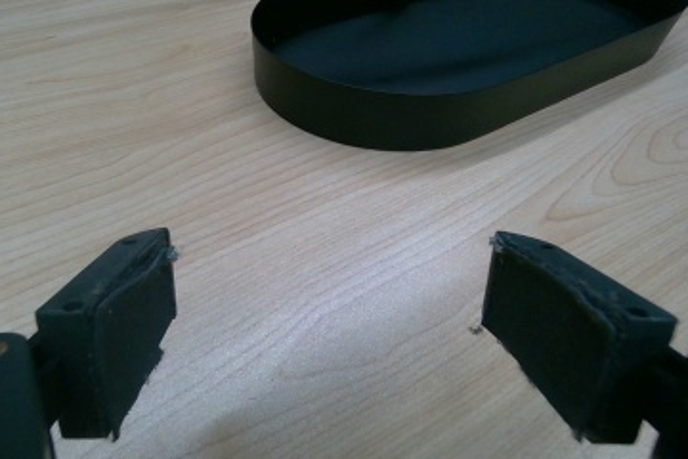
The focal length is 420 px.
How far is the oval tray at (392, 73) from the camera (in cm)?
24.7
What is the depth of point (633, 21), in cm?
29.4
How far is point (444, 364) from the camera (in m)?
0.132
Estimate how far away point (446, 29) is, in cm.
28.9
